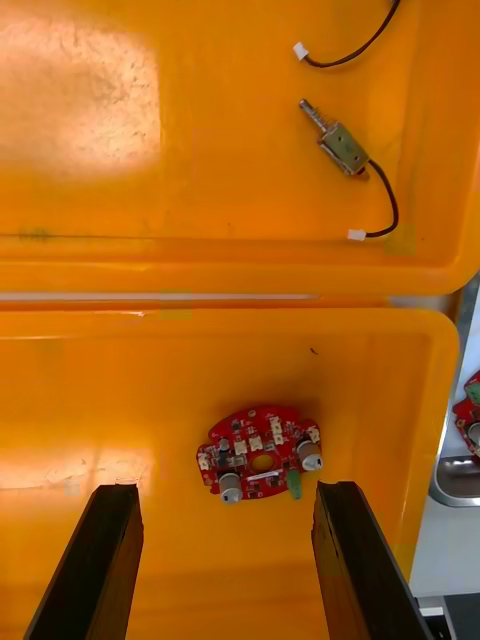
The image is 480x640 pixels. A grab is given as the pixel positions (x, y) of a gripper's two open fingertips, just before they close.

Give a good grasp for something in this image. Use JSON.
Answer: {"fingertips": [[306, 159], [348, 114]]}

